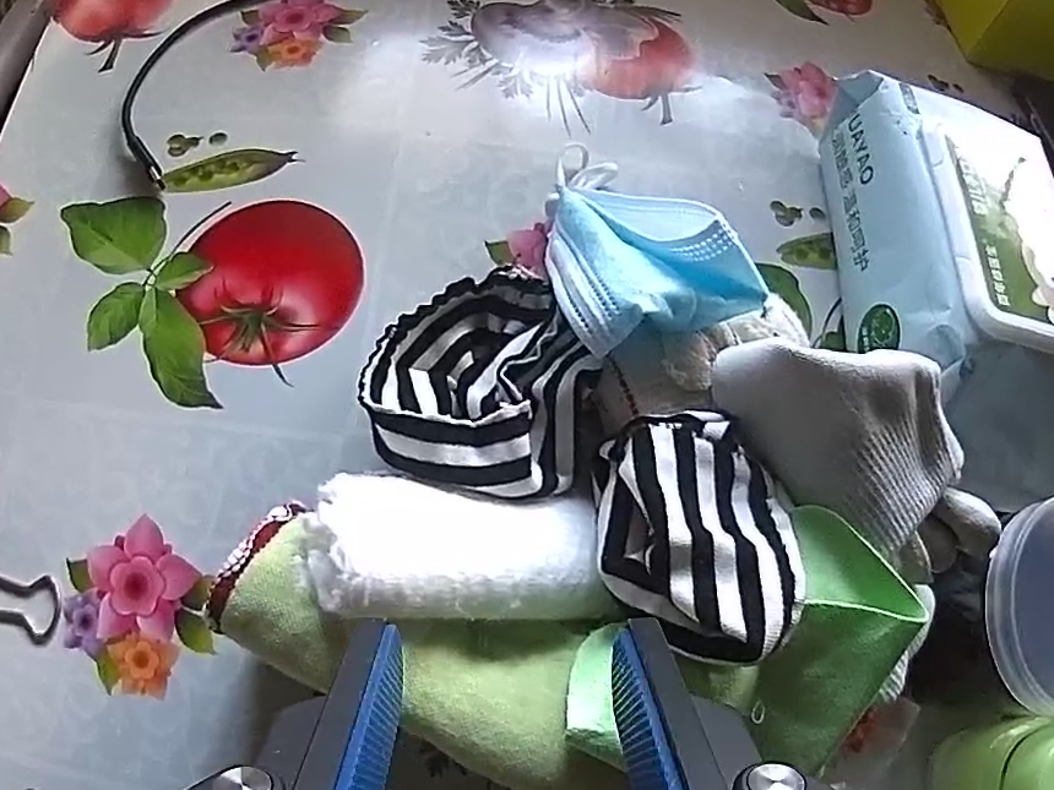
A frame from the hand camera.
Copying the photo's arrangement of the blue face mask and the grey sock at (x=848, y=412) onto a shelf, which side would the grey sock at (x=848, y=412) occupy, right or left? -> right
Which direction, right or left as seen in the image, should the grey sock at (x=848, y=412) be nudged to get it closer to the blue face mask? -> left
